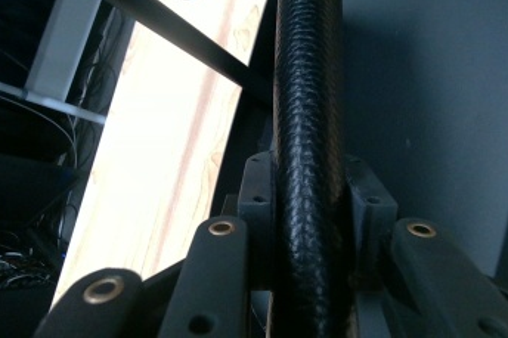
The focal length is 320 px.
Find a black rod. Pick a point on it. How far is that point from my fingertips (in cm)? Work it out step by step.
Where the fingertips would meet: at (299, 182), depth: about 11.4 cm
Black rod: at (197, 46), depth: about 15.2 cm
Forward = object depth - fingertip depth = 15.2 - 11.4 = 3.8 cm
Right of the fingertips: about -4.5 cm
Down from the fingertips: about -6.2 cm
Total distance = sqrt(forward^2 + right^2 + down^2) = sqrt(3.8^2 + (-4.5)^2 + (-6.2)^2) = 8.6 cm
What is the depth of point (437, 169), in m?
0.157
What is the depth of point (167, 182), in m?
0.268
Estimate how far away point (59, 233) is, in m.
1.256
